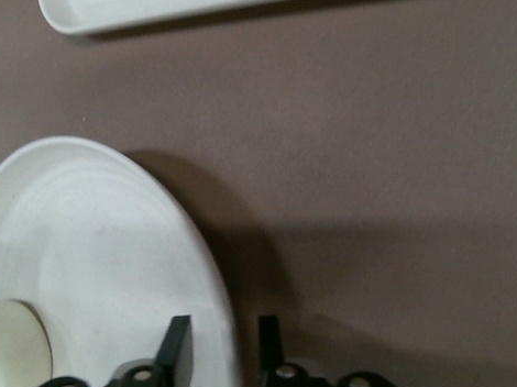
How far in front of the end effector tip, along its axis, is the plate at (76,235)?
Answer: 63 millimeters
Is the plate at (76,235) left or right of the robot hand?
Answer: left
